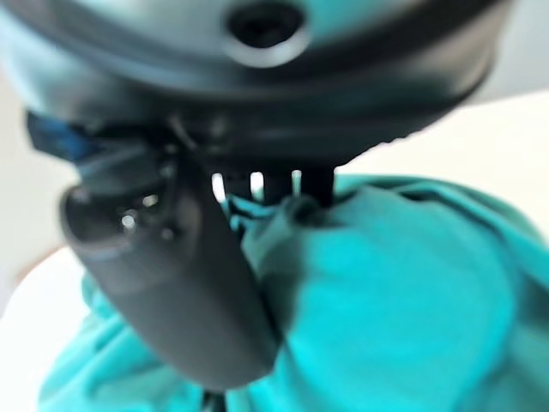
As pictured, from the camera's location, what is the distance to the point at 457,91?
6.0cm

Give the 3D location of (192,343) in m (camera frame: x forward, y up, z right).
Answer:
(0.063, -0.031, -0.020)

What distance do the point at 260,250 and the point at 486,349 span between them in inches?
2.95

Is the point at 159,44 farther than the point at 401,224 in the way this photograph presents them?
No

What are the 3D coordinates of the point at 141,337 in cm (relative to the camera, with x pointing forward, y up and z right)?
(6.3, -3.0, -3.2)

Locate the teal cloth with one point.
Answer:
(386, 310)

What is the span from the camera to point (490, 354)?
0.08 m

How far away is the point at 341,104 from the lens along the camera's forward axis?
56mm

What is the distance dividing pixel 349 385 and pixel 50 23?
0.350ft

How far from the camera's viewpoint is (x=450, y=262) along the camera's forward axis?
86 mm

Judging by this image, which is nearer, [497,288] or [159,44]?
[159,44]

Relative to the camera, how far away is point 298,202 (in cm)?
9.2

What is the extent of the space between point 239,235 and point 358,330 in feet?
0.20

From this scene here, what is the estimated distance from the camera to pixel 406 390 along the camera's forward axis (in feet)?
0.25

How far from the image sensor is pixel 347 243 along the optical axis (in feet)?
0.26

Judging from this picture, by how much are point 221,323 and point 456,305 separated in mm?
72

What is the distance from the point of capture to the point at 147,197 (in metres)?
0.06
